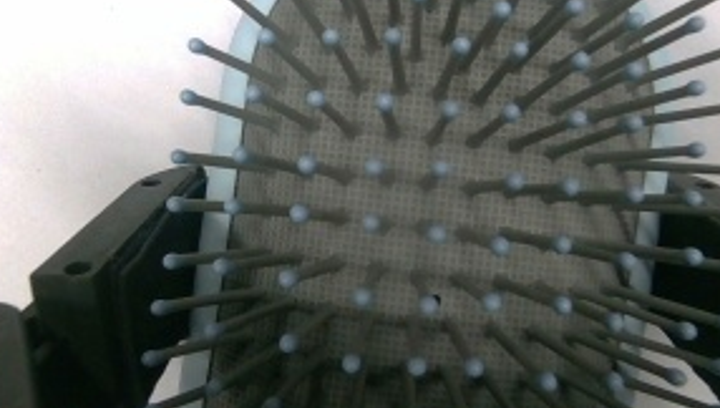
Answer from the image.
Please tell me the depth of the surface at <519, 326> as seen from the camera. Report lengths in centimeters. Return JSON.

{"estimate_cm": 8.0}

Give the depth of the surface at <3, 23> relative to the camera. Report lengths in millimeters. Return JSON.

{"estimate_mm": 102}

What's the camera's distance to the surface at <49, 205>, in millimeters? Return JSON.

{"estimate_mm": 104}

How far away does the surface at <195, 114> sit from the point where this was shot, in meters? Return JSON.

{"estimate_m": 0.103}

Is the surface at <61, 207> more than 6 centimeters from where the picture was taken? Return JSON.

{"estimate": true}

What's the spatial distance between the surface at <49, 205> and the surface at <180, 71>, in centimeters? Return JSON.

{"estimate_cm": 3.5}

